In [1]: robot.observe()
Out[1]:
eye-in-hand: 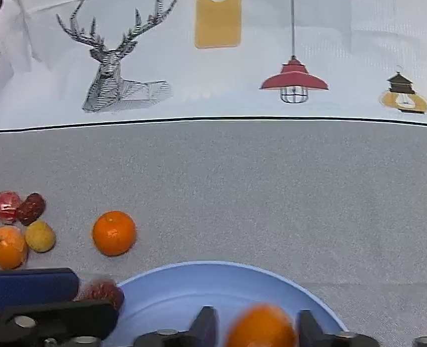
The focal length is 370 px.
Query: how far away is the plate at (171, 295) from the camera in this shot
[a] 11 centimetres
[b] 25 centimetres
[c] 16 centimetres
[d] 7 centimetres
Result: b
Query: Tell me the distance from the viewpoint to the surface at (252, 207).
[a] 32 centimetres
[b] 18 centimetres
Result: a
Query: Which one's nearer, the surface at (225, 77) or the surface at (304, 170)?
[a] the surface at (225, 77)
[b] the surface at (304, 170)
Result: b
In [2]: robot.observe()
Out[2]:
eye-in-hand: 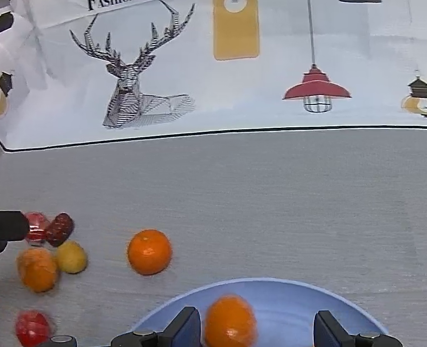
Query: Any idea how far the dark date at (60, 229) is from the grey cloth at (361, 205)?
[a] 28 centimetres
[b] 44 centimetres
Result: a
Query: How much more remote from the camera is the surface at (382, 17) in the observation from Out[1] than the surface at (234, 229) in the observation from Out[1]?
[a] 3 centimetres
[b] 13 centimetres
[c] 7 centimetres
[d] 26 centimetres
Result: b
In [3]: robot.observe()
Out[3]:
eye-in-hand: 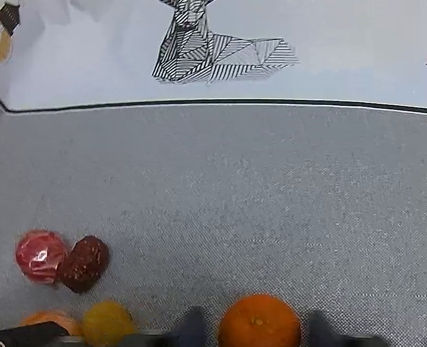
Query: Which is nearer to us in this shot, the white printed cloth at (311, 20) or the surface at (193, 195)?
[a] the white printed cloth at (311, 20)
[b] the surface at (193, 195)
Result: b
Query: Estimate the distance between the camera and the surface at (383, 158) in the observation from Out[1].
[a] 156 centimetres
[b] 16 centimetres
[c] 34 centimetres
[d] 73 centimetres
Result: c
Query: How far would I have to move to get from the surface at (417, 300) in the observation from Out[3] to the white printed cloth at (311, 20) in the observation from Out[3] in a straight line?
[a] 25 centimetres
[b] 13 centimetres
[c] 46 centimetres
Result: a
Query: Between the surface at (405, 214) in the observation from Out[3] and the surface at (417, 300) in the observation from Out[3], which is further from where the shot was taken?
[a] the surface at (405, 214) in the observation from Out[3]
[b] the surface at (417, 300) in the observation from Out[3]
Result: a
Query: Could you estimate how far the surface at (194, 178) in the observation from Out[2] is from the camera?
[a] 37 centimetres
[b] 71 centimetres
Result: a
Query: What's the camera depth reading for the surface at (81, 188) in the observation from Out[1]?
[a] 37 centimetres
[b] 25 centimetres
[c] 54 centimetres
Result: a
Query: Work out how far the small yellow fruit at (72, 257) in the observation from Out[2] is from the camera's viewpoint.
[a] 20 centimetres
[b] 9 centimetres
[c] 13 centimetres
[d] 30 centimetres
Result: d
